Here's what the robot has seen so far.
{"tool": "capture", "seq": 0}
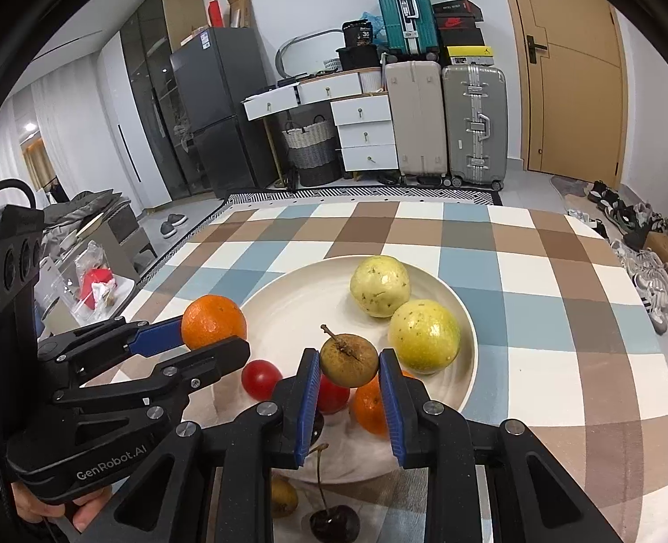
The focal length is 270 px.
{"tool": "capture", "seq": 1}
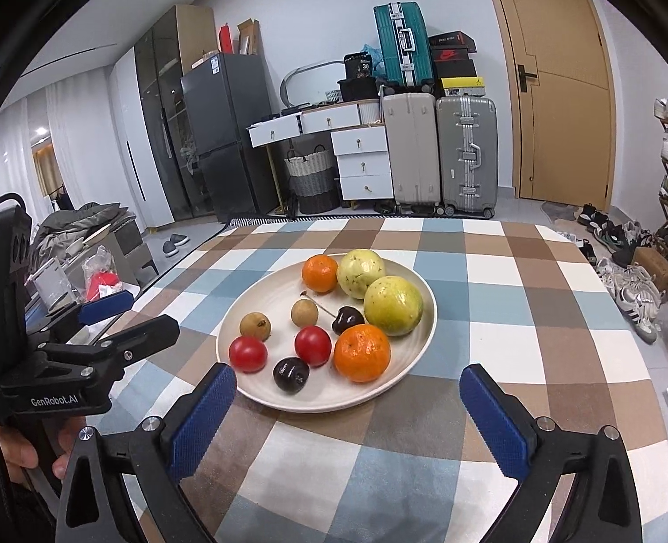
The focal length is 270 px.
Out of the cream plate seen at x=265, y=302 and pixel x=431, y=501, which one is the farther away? The cream plate seen at x=265, y=302, I'd say.
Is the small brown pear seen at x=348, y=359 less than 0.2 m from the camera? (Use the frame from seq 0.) Yes
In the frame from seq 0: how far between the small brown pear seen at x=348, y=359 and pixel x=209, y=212 My estimate is 2.35 m.
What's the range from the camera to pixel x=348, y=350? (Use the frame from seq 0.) Depth: 0.12 m.
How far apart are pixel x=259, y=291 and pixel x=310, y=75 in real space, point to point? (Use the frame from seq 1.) 2.52 m or so.
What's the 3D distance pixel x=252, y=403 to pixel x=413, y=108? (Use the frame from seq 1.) About 1.75 m apart.
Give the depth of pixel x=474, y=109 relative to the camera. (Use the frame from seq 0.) Depth: 1.20 m.
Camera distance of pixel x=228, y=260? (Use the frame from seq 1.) It's roughly 0.47 m from the lens.
